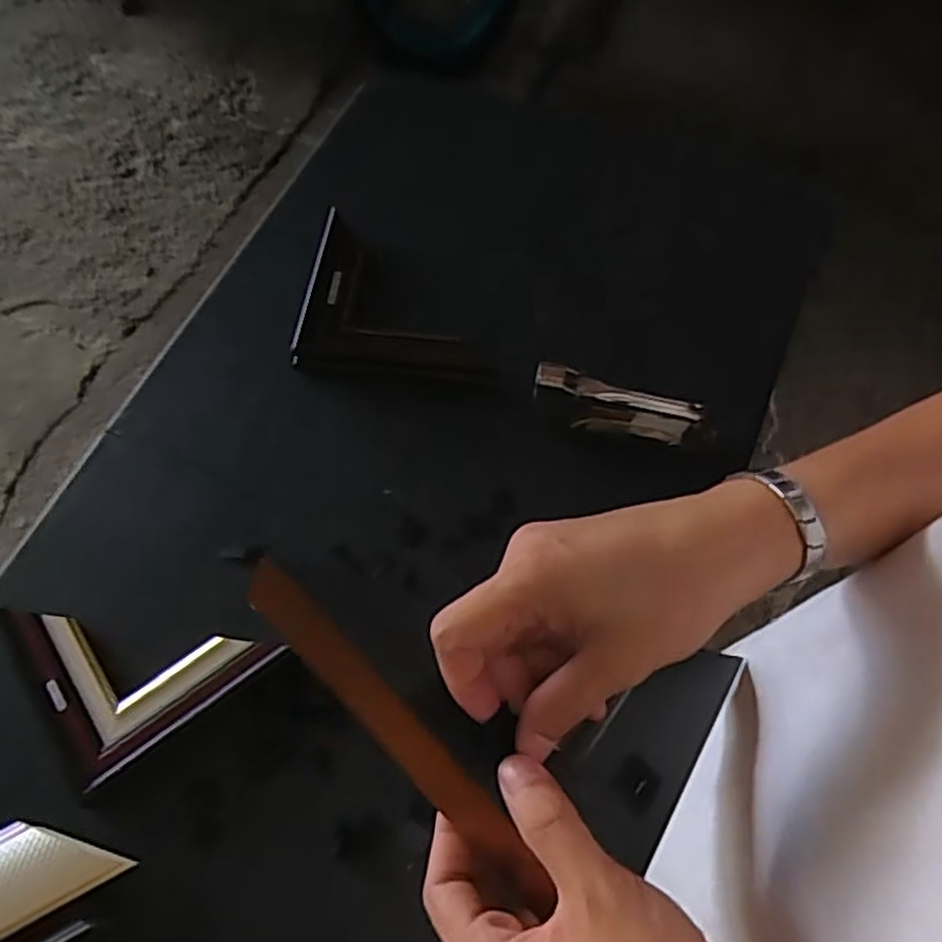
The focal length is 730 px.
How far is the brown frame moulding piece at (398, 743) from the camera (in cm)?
30.9
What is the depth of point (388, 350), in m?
0.757
